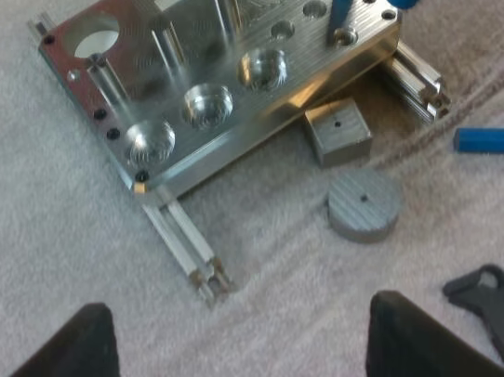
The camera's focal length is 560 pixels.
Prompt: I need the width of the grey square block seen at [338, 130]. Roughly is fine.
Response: Approximately 4 cm.

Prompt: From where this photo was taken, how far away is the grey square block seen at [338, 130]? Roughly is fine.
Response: It's 43 cm away.

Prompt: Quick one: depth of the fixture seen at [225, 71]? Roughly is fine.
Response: Its depth is about 44 cm.

